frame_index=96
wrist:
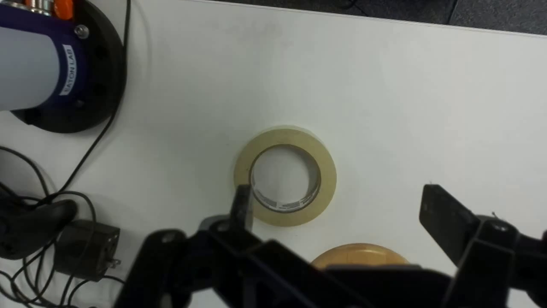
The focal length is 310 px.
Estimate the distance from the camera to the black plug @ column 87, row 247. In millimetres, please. 367
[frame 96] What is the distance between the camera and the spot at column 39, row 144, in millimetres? 392
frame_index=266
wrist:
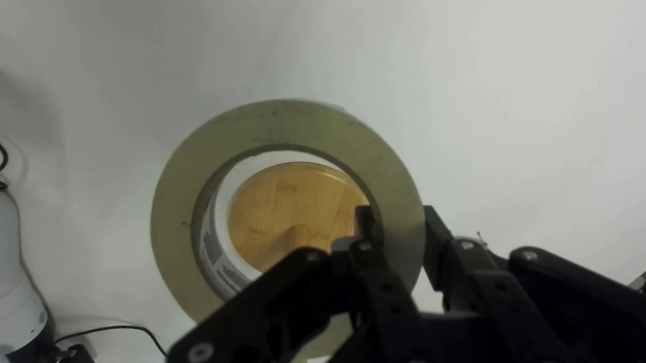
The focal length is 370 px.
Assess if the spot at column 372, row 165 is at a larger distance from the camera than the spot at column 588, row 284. Yep
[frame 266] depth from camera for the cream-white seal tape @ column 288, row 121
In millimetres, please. 140
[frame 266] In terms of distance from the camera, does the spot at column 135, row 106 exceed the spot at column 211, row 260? Yep
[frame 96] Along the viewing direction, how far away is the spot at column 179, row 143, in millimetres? 380
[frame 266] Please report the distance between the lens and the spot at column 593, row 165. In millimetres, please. 375
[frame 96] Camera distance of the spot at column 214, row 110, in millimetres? 366
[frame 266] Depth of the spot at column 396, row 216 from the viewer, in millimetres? 150
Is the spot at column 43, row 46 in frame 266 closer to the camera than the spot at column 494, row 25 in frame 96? Yep
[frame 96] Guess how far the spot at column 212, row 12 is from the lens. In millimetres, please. 343
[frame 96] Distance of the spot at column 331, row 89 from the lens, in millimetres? 348
